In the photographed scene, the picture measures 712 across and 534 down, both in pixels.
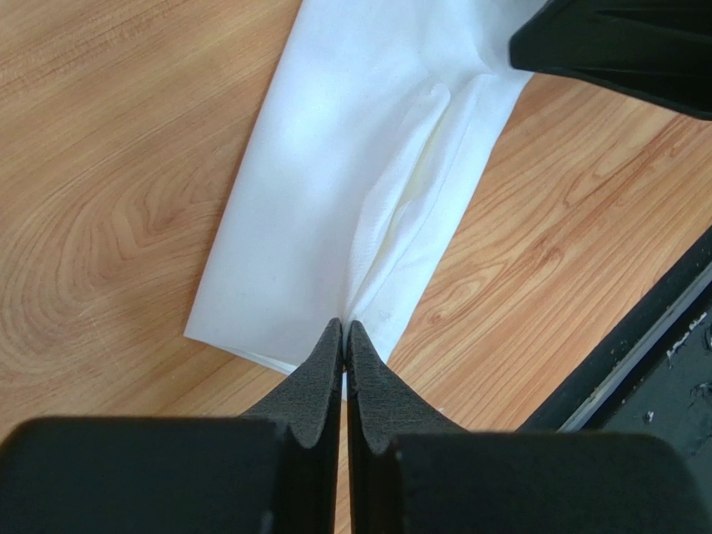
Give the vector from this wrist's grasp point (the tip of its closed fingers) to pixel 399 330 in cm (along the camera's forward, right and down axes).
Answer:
(5.6, 2.2, 0.7)

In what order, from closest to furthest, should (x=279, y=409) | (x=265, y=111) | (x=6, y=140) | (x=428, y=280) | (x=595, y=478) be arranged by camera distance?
1. (x=595, y=478)
2. (x=279, y=409)
3. (x=6, y=140)
4. (x=265, y=111)
5. (x=428, y=280)

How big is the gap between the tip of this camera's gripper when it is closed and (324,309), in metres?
0.036

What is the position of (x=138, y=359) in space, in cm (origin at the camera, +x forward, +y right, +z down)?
(16.6, -7.6, 3.2)

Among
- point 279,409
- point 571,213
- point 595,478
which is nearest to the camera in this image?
point 595,478

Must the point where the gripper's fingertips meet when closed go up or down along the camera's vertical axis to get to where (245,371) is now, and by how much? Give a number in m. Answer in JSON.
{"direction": "down", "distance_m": 0.019}

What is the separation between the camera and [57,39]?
0.502ft

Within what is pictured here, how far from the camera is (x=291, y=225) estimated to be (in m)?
0.181

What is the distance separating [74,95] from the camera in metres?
0.156

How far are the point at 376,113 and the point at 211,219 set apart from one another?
77 millimetres

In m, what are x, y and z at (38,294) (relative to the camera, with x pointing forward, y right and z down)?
(0.154, -0.103, 0.009)

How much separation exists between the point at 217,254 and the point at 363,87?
0.086 m

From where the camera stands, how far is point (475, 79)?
208mm

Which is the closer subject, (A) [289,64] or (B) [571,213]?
(A) [289,64]

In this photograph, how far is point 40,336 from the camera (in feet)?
0.507

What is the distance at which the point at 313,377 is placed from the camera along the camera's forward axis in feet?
0.323

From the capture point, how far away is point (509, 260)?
0.750 ft

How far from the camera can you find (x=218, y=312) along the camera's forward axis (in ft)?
0.573

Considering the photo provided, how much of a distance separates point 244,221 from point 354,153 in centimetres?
5.1

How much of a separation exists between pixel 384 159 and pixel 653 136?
170 millimetres

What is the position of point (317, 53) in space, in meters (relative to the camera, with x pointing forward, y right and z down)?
(0.184, -0.015, -0.081)

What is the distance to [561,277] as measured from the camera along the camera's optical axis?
242mm

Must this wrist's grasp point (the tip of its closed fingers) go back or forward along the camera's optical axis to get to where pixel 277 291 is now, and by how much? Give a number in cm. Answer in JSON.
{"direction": "forward", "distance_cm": 3.2}

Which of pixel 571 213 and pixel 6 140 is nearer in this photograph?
pixel 6 140

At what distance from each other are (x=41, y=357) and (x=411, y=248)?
140 mm

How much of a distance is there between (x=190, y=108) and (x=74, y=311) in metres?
0.080
